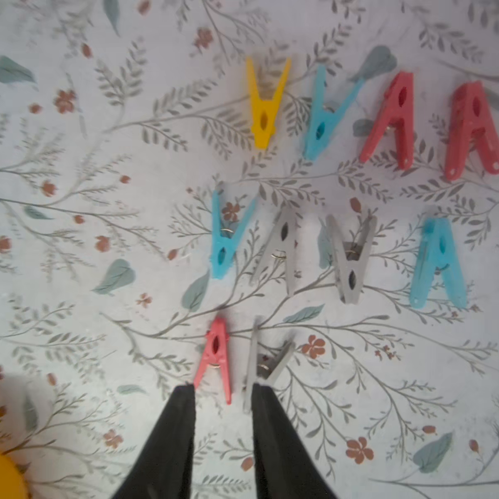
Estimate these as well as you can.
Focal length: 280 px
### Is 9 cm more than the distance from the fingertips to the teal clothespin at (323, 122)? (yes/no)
No.

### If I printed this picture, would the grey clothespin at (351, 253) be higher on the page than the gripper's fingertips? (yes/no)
Yes.

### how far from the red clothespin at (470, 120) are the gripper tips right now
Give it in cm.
Estimated at 21.2 cm.

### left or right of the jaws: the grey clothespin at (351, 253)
Right, I think.

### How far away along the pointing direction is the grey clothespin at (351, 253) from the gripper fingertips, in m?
0.107 m ahead.

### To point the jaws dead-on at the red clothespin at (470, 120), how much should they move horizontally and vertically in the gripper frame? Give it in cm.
Move the gripper 15.3 cm right and 7.5 cm up.

